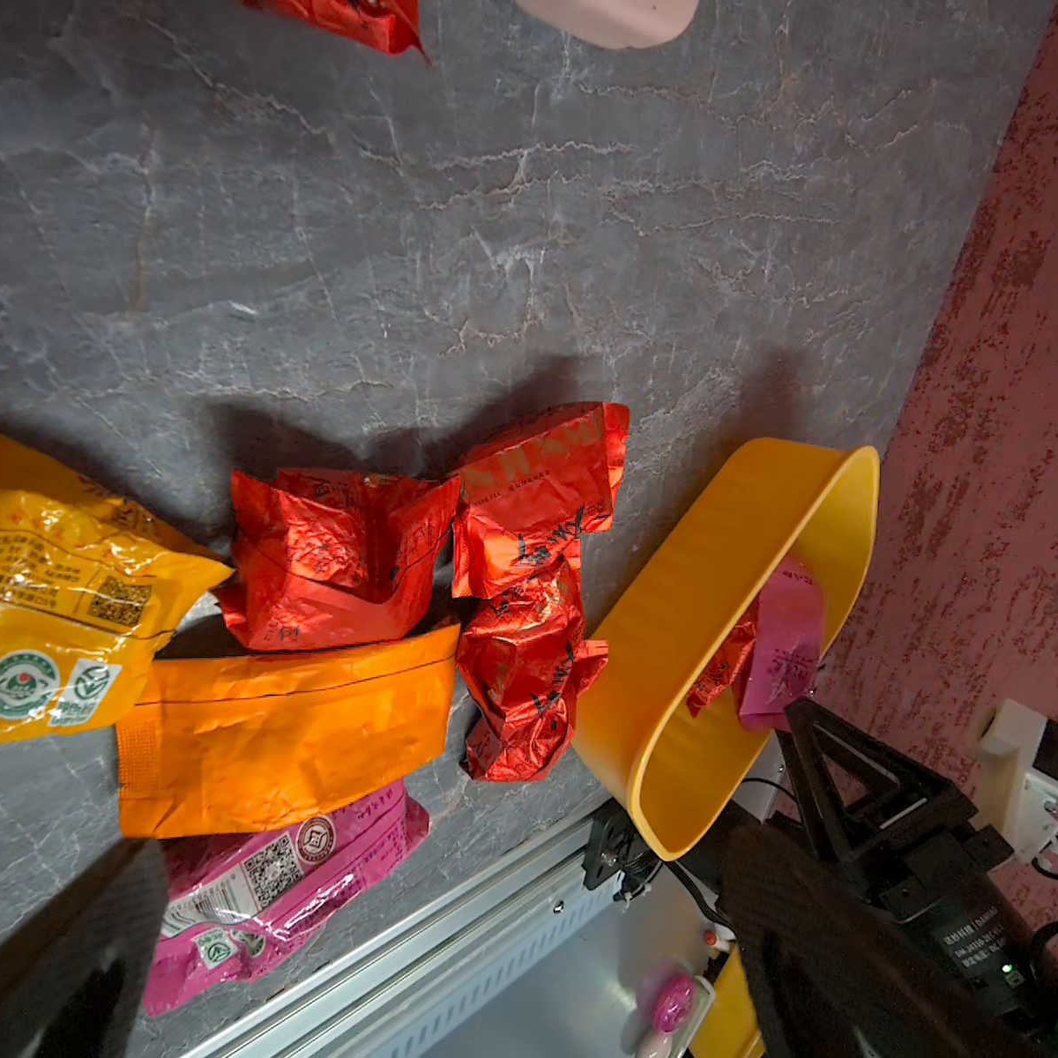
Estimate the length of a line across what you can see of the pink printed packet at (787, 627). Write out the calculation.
True span ≈ 10.8 cm
Opposite edges: (772, 729), (798, 562)
Span in the image = √((798 - 772)² + (729 - 562)²) = 169 px
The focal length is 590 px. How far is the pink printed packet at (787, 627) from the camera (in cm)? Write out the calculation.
Depth = focal length × true span / span in the image = 590 × 10.8 / 169 = 37.7 cm
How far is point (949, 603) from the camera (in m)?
0.587
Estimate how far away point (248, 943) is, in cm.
21.1
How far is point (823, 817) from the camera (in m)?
0.330
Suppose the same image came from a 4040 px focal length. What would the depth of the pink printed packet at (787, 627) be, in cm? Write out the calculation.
Depth = focal length × true span / span in the image = 4040 × 10.8 / 169 = 258.2 cm
